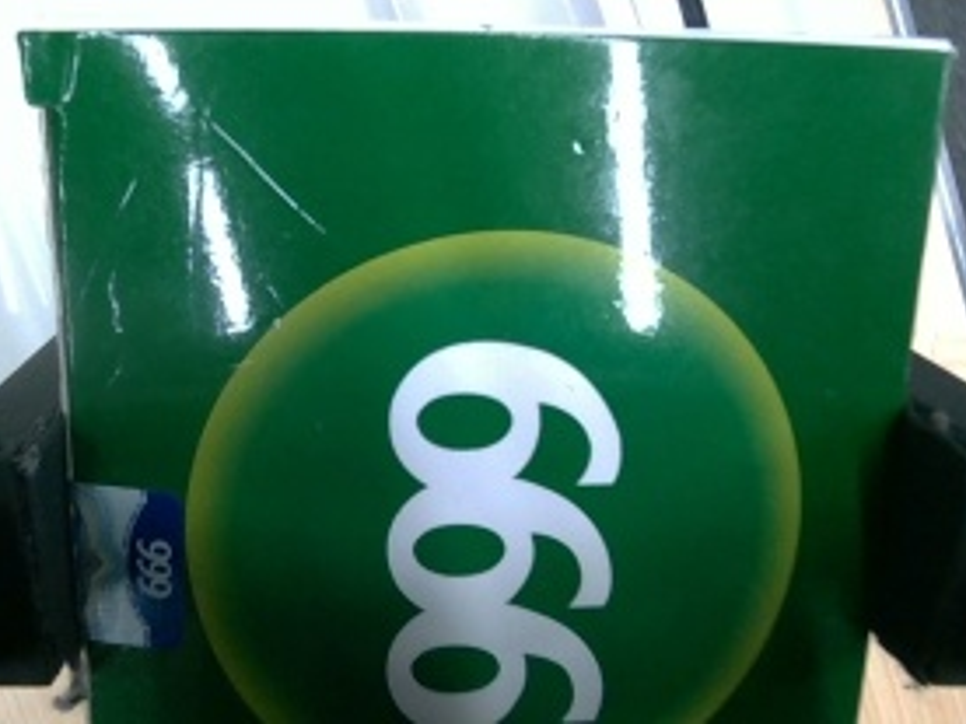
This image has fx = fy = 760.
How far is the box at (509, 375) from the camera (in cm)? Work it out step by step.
Real size: about 7.8 cm
Edges: (68, 375), (904, 375)
Apparent size = 904 - 68 = 836 px
Depth = focal length * real size / apparent size = 760 * 7.8 / 836 = 7.1 cm
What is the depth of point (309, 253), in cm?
6.7
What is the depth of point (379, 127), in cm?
6.5
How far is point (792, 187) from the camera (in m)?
0.07
